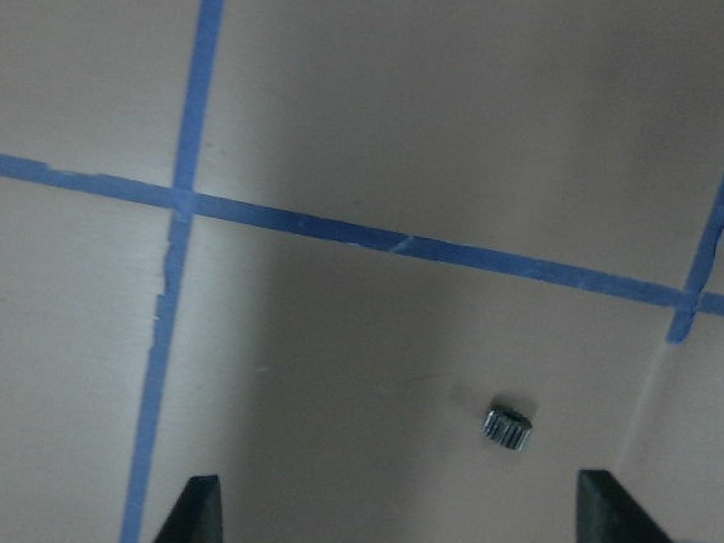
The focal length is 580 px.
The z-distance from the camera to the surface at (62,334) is 28.0 centimeters.
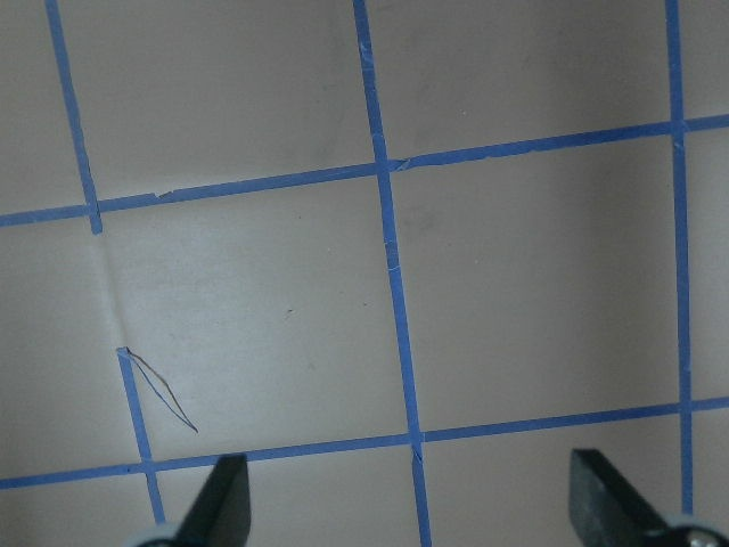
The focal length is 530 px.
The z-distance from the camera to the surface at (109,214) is 44.6 centimeters.
